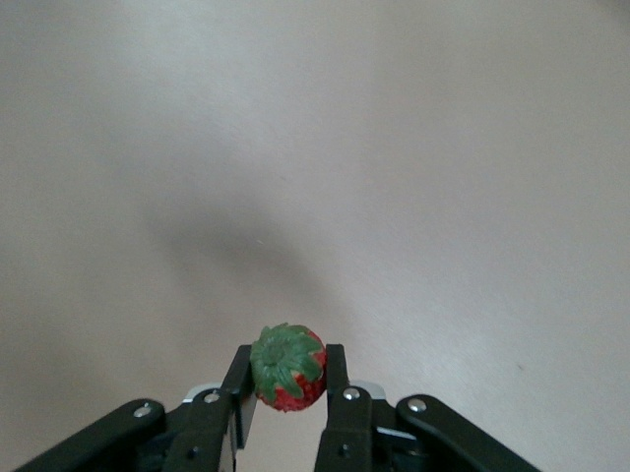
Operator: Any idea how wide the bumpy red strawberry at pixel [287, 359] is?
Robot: 2.7 centimeters
